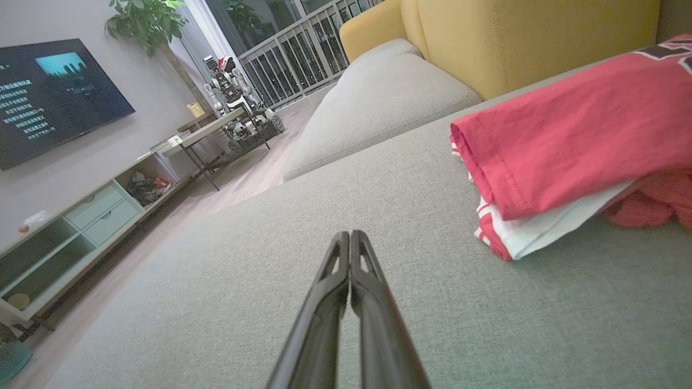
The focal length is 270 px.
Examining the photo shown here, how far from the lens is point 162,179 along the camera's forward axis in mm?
2498

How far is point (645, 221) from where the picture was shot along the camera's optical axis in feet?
0.53

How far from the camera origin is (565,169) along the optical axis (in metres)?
0.17

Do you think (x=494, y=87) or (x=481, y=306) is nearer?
(x=481, y=306)

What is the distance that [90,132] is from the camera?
215.5cm

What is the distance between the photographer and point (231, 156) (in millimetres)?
2940

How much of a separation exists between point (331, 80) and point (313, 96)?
1.154 feet

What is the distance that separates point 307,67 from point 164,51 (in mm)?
1788

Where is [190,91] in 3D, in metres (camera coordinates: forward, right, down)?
(3.383, -2.014, -1.608)

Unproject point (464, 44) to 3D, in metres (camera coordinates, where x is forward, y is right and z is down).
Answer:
(0.653, 0.294, -0.430)

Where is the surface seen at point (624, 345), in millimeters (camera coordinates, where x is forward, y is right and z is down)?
(134, 149, 69)

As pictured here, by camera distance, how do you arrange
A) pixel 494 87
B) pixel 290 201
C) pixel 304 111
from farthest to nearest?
1. pixel 304 111
2. pixel 494 87
3. pixel 290 201

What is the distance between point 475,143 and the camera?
22.2cm

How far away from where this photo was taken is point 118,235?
1.89 metres

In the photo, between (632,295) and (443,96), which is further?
(443,96)

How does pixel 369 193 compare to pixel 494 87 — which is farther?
pixel 494 87

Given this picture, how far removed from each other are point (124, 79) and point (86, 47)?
36.9 cm

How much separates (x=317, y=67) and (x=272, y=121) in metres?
1.33

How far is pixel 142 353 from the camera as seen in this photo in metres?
0.30

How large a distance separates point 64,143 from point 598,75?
9.765 feet

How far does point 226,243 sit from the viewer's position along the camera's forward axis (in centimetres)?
40.7

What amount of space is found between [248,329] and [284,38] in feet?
14.29

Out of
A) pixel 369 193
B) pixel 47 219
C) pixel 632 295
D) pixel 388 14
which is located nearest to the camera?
pixel 632 295
